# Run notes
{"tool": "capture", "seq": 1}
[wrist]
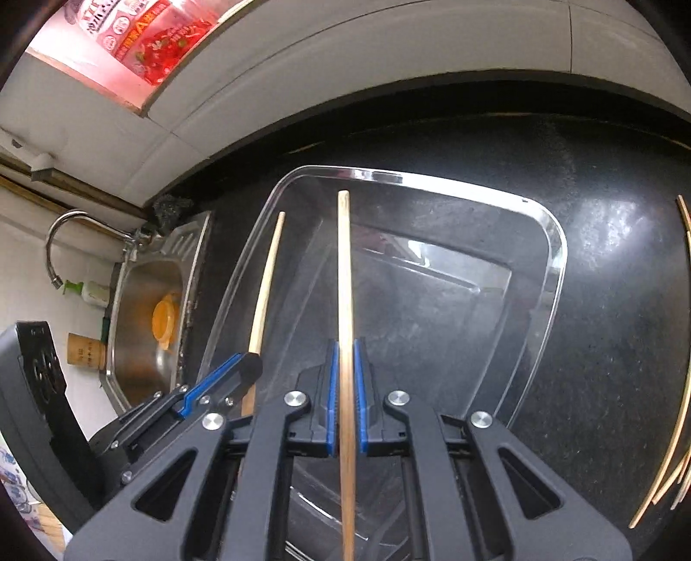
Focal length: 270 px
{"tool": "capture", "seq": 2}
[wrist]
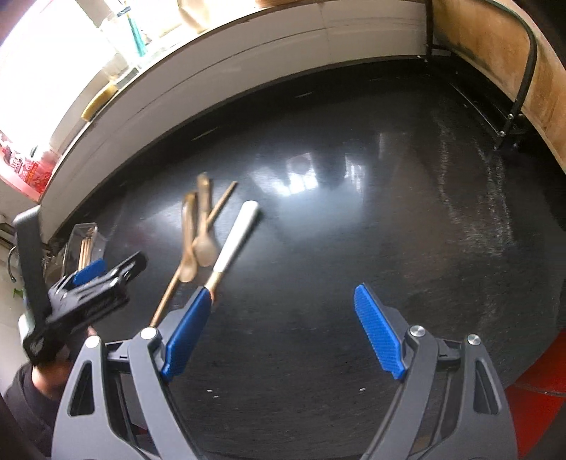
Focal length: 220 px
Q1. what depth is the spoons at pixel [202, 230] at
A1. 266 mm.

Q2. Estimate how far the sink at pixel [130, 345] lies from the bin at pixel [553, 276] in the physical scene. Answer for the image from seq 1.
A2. 835 mm.

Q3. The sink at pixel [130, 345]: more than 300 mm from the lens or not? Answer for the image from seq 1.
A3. Yes.

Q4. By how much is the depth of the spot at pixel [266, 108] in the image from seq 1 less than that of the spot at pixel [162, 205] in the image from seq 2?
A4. 98 mm.

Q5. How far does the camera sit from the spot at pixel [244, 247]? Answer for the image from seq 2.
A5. 250 mm.

